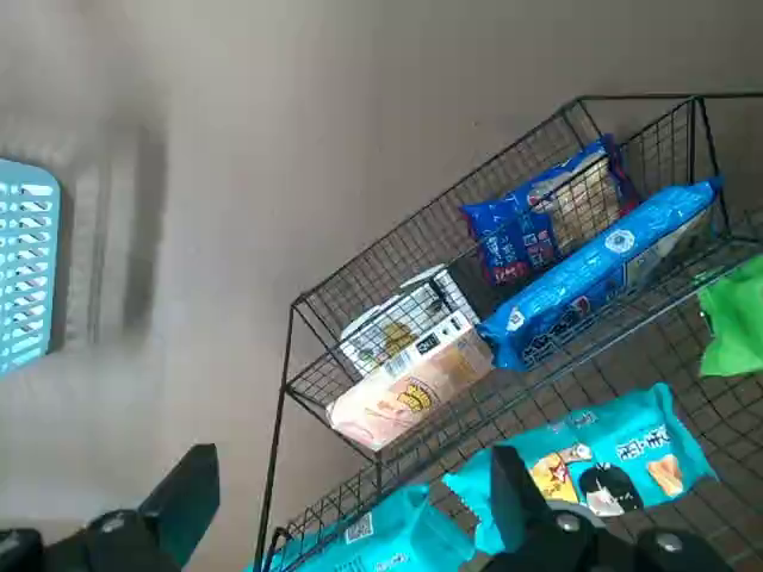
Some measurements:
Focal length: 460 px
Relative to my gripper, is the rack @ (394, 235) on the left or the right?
right
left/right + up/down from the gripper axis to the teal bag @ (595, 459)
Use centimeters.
11.0 centimeters to the right and 3.5 centimeters down
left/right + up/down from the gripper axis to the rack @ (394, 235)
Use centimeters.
2.0 centimeters to the right and 7.1 centimeters up
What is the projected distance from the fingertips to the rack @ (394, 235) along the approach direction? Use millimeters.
435 millimeters
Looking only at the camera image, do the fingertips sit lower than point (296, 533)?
no
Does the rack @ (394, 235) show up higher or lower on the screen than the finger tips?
higher
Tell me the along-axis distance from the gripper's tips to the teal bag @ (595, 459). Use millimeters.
61 millimeters
